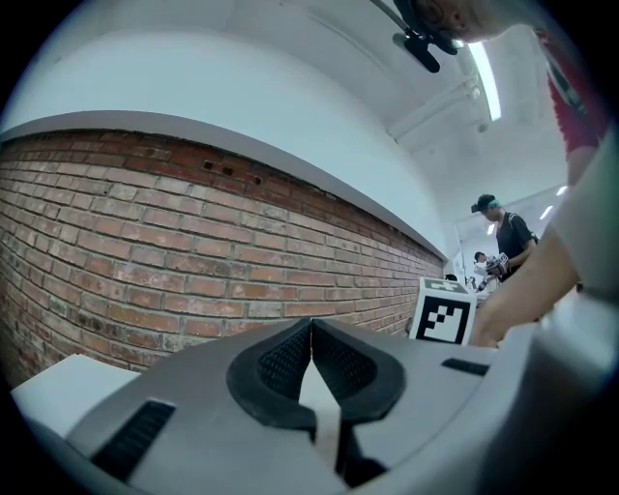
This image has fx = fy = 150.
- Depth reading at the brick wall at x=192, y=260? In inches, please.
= 14.5
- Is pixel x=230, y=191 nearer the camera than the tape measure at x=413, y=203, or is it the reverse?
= Not visible
